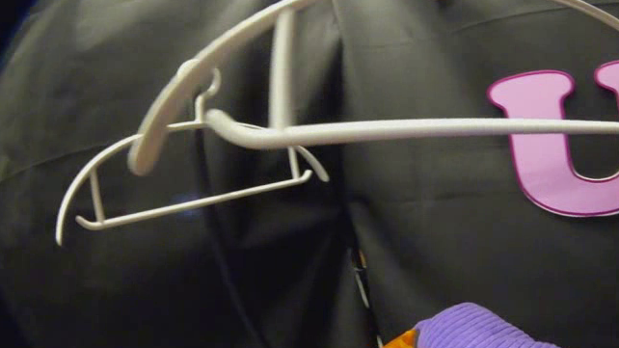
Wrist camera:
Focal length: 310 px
Find a black cloth wall and give the pixel. Answer "none" if you can't see it.
=> (219, 242)
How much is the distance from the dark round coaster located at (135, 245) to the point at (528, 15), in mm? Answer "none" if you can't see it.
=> none
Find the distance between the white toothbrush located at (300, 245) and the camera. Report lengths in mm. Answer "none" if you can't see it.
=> none
